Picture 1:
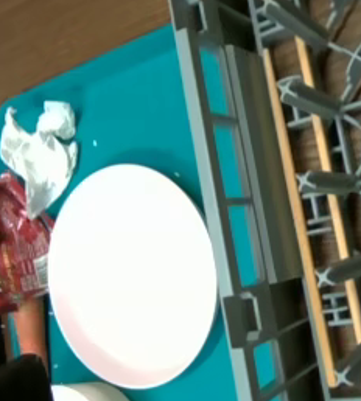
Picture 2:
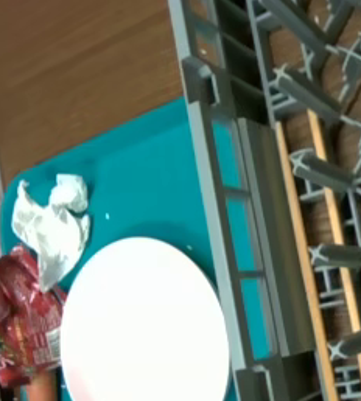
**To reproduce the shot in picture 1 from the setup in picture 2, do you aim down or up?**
down

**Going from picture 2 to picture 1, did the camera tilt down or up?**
down

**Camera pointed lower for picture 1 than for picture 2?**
yes

